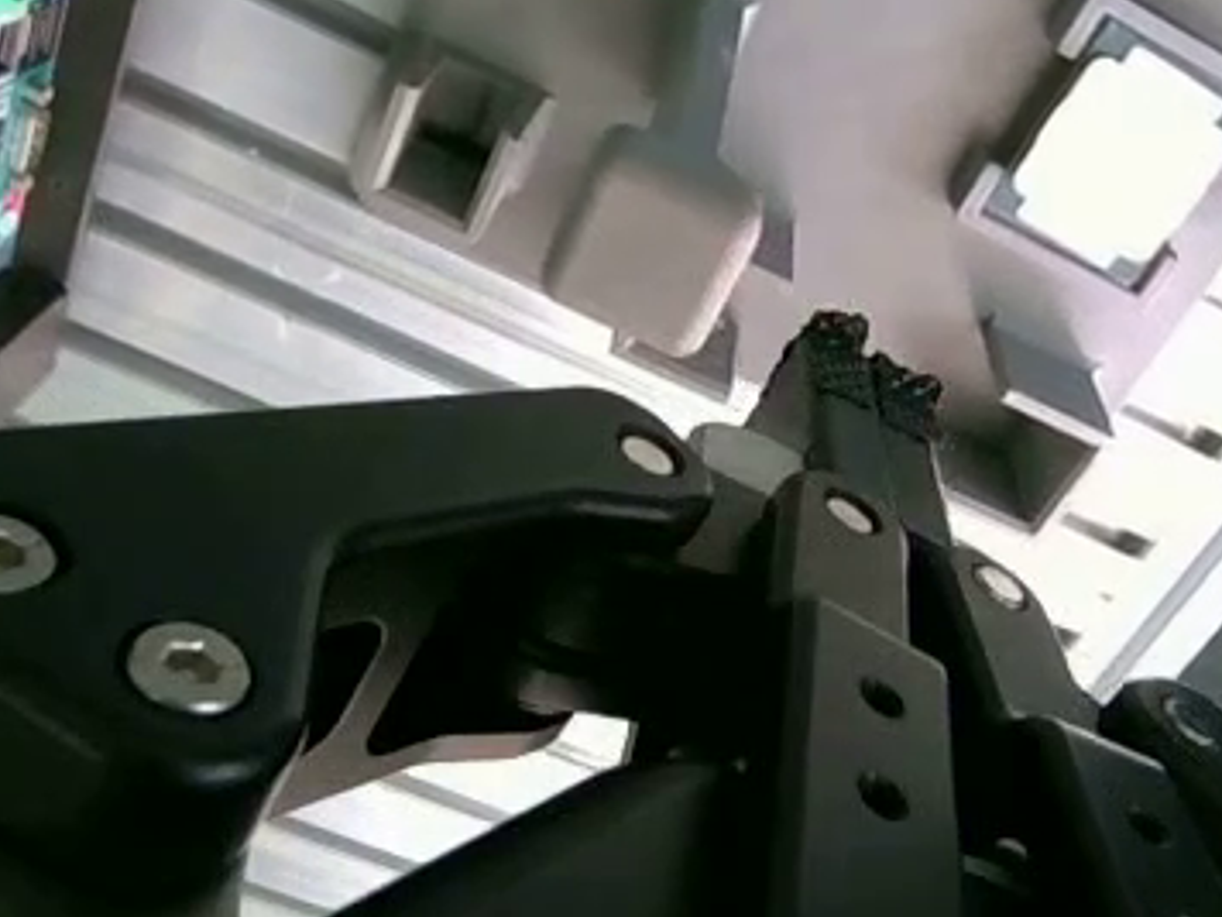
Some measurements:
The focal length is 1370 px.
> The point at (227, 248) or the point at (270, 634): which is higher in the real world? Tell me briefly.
The one that's higher is the point at (270, 634).
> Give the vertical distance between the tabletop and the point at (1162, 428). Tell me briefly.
Relative to the tabletop, the height of the point at (1162, 428) is 0 mm.
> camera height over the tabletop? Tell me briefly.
The camera is 354 mm above the tabletop.
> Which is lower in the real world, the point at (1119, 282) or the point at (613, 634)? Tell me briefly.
The one that's lower is the point at (1119, 282).
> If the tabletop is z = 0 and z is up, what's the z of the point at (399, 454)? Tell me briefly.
Relative to the tabletop, the height of the point at (399, 454) is 268 mm.
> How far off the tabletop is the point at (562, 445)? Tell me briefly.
The point at (562, 445) is 259 mm above the tabletop.
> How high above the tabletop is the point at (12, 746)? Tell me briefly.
The point at (12, 746) is 303 mm above the tabletop.
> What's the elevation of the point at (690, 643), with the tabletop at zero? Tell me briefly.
Relative to the tabletop, the height of the point at (690, 643) is 264 mm.
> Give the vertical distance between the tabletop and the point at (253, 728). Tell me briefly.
Measured up from the tabletop, the point at (253, 728) is at 299 mm.
